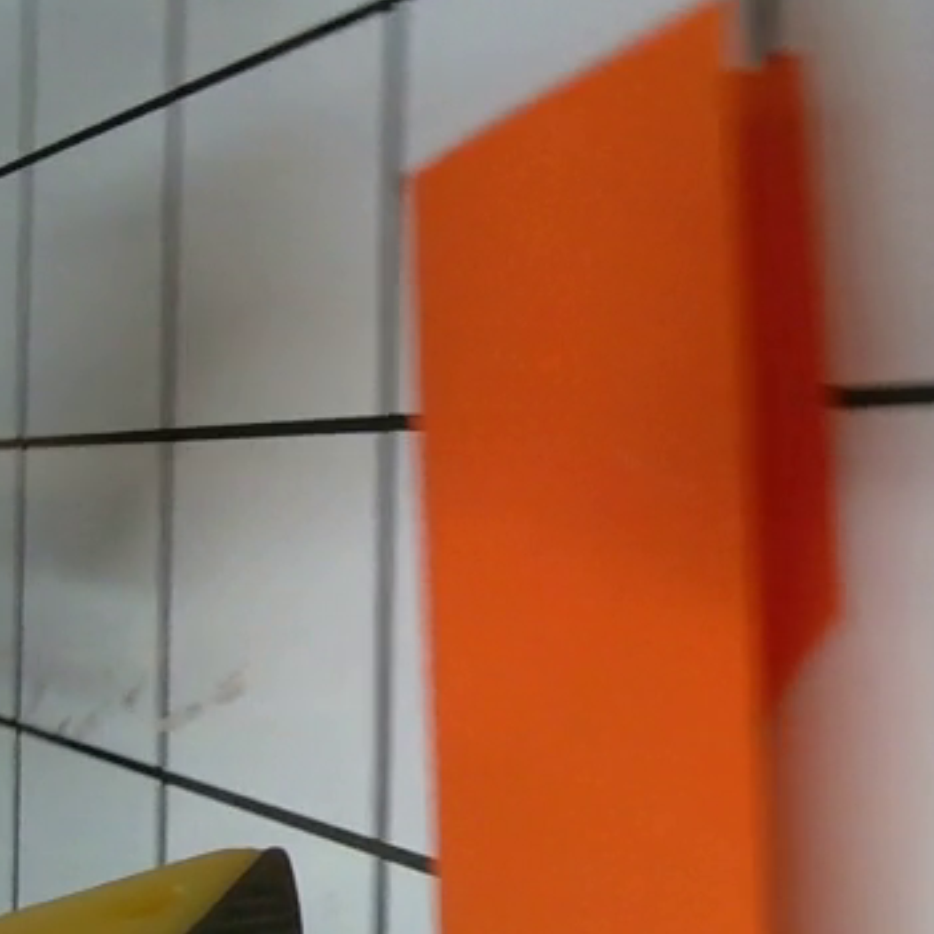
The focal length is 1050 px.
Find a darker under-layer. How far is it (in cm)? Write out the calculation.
Location: (799, 392)
Edges: (777, 54), (803, 660)
Apparent size = √((803 - 777)² + (660 - 54)²) = 607 px
Actual size ≈ 10.5 cm
Depth = focal length × actual size / apparent size = 1050 × 10.5 / 607 = 18.2 cm
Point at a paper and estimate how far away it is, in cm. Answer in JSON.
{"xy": [600, 658], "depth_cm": 18.2}
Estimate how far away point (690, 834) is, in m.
0.165
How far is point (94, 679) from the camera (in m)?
0.335
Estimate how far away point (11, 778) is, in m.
0.372
